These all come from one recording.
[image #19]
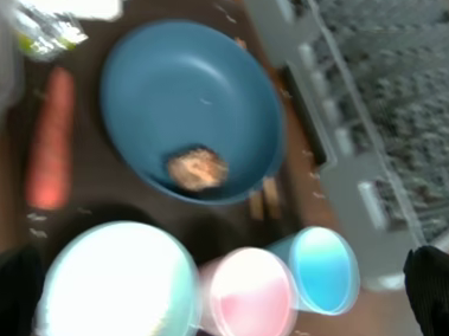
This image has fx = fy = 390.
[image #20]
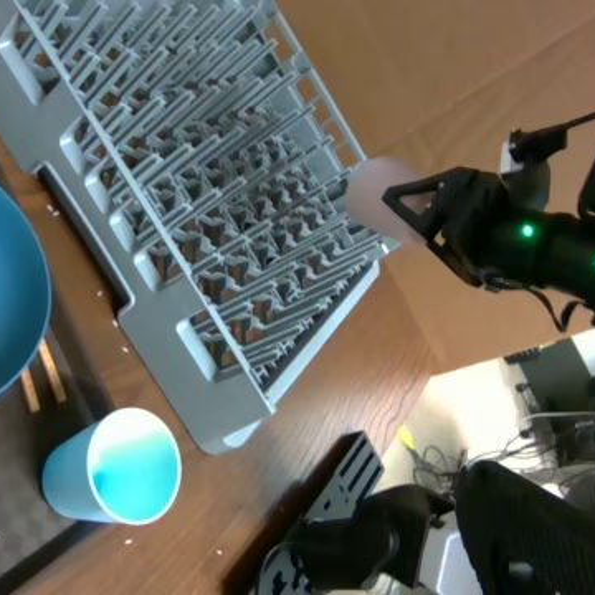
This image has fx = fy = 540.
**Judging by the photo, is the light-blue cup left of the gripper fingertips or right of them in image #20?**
left

